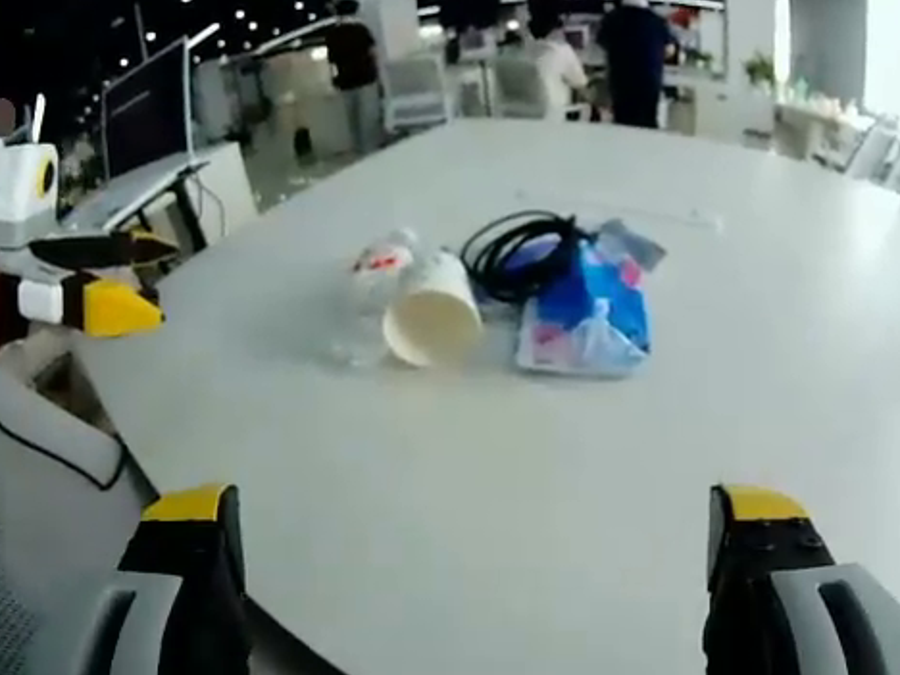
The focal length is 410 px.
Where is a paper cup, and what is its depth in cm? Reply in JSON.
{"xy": [431, 322], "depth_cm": 29.3}
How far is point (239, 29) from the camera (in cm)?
364.8
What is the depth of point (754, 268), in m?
0.377
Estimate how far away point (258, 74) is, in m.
4.028
